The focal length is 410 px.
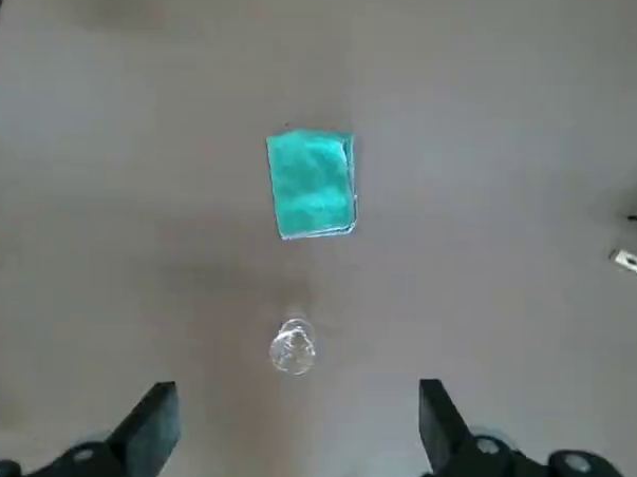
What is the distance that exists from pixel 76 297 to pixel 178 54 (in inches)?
15.54

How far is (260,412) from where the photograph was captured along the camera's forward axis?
639 mm

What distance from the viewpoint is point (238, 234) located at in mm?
604

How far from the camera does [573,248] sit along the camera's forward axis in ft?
1.903

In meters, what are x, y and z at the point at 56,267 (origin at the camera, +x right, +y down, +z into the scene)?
(-0.400, 0.044, 0.626)

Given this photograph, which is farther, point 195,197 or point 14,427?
point 14,427

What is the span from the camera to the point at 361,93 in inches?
22.32

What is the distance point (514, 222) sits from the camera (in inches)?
22.81

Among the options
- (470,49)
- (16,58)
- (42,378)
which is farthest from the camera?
(42,378)

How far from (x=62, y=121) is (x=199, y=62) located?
0.720 ft

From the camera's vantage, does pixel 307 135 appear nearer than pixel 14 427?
Yes

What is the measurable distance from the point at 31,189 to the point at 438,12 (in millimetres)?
639

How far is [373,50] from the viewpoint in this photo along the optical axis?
1.832 ft

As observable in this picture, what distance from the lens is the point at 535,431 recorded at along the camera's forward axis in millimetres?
620

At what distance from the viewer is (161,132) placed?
23.23 inches

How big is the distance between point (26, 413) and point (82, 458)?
0.739 m

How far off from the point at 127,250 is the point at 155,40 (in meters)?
0.305

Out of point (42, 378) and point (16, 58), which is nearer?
point (16, 58)

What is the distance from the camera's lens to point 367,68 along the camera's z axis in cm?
56.2

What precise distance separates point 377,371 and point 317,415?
118mm

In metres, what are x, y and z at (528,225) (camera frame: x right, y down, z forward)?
(0.301, -0.019, 0.579)

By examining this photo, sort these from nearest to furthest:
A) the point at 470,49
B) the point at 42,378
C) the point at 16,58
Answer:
1. the point at 470,49
2. the point at 16,58
3. the point at 42,378

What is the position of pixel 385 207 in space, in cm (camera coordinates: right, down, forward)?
(9.5, -4.5, 58.6)
